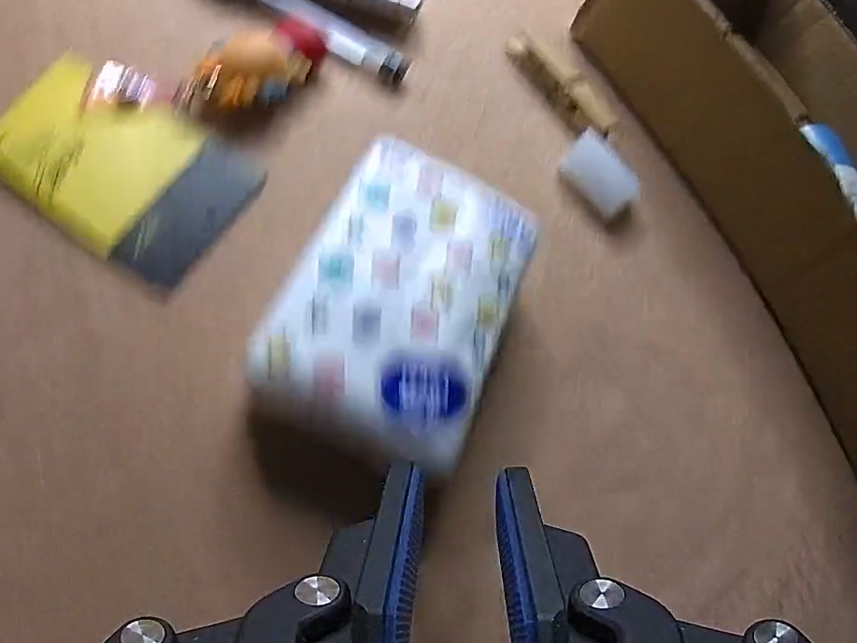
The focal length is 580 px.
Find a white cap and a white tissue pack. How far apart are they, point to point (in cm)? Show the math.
White cap: at (592, 165), depth ≈ 19.8 cm
White tissue pack: at (374, 347), depth ≈ 12.9 cm
Offset across the image ≈ 9.2 cm
Depth offset = 19.8 - 12.9 = 6.9 cm
Straight-line distance = sqrt(offset across the image^2 + depth offset^2) = sqrt(9.2^2 + 6.9^2) = 11.5 cm
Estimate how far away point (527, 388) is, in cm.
17.0
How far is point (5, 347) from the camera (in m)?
0.121
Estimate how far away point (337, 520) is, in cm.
13.9
